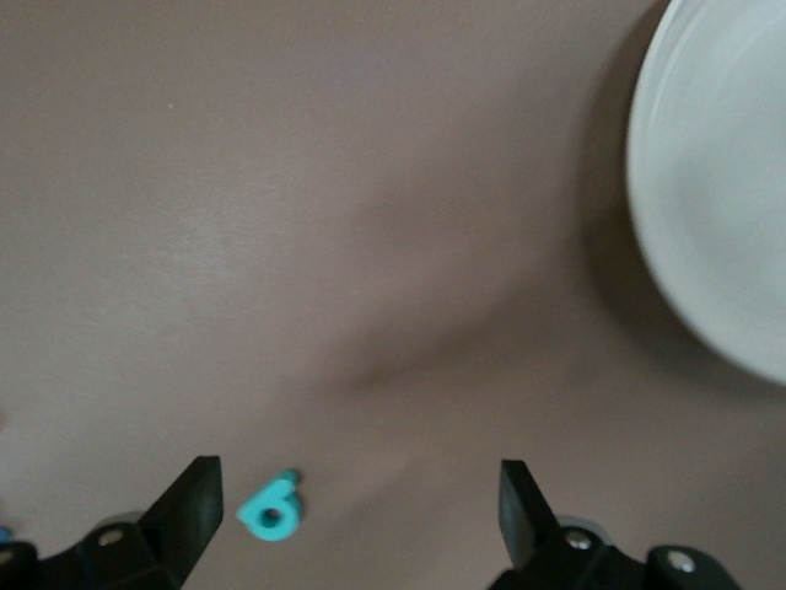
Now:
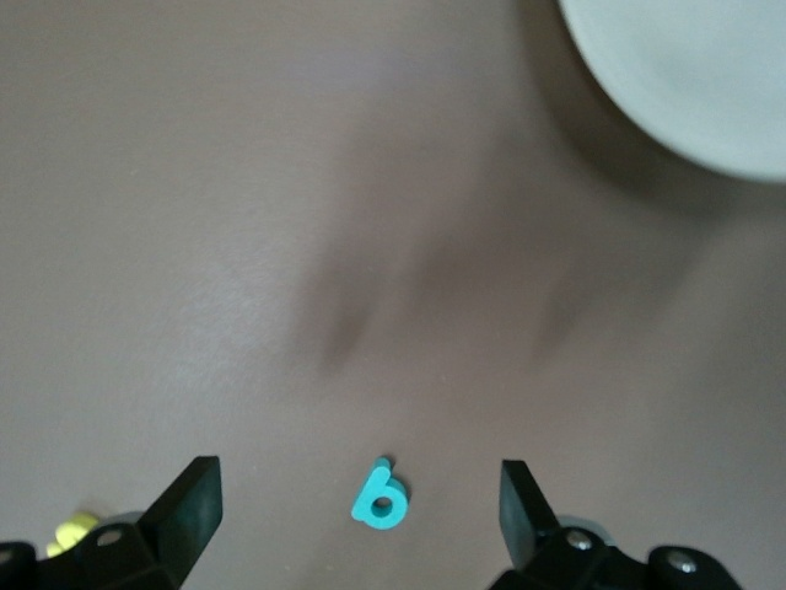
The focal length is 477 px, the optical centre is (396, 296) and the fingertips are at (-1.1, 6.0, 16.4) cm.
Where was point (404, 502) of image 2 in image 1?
[296, 520]
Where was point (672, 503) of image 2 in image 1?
out of view
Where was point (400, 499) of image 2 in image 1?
[293, 517]
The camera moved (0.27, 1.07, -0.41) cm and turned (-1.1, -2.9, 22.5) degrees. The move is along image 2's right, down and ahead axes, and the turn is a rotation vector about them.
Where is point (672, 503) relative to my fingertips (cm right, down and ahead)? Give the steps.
In image 1: out of view, so can't triangulate
Estimated depth ~ 24.1 cm
Right of the camera ~ 14.1 cm
Down from the camera ~ 10.6 cm
Offset = (right, down, depth) - fingertips = (14.1, 10.6, 24.1) - (-1.1, 6.0, 16.4) = (15.2, 4.6, 7.7) cm
Would the fingertips close on that exact spot? no
